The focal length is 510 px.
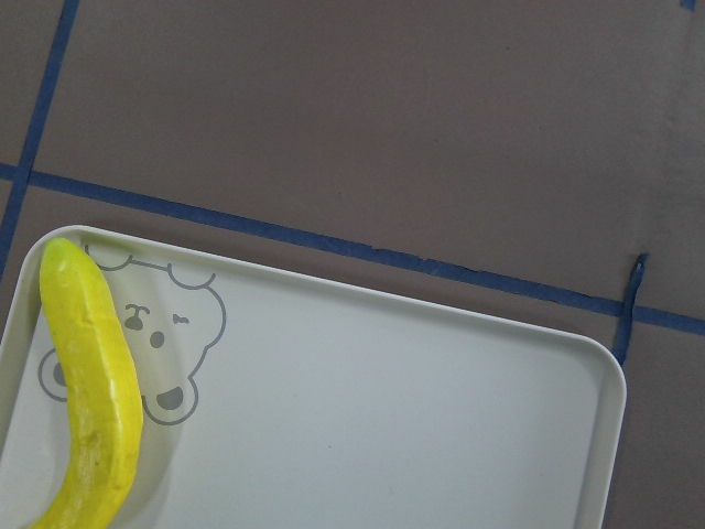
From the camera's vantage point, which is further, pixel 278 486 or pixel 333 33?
pixel 333 33

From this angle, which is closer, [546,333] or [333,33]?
[546,333]

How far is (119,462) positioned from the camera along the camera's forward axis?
0.956 ft

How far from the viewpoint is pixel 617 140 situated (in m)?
0.33

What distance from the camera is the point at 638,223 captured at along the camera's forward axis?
12.99 inches

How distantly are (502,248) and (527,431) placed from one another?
116 millimetres

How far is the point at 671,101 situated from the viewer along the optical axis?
335 mm

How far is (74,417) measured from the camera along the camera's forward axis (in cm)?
29.2

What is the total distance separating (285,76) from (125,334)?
0.646 feet

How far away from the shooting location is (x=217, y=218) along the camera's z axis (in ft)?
1.09

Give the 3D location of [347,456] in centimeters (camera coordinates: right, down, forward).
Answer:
(-0.3, 11.8, 32.0)

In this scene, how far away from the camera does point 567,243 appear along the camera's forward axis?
1.081 ft

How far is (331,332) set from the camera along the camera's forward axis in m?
0.33

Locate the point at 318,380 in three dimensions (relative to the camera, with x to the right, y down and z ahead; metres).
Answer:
(-0.022, 0.072, 0.323)

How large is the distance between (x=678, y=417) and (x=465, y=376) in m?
0.14

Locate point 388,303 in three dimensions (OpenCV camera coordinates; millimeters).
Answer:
(22, 23, 325)

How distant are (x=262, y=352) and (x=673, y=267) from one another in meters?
0.27

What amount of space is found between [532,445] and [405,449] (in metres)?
0.08

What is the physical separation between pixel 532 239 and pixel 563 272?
0.03m

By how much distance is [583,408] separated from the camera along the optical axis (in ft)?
1.05
